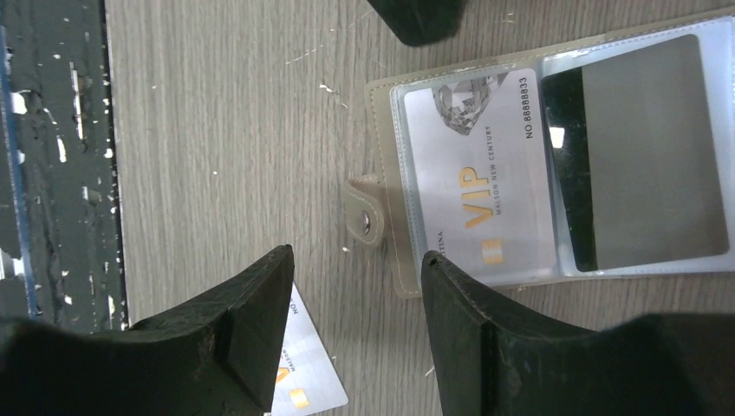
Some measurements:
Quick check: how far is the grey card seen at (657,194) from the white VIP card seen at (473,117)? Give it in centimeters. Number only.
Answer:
7.9
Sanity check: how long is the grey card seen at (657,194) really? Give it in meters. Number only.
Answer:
0.084
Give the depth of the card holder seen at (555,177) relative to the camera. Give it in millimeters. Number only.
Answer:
157
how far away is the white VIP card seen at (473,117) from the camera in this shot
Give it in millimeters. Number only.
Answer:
158
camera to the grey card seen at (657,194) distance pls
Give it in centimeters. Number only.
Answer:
14.8
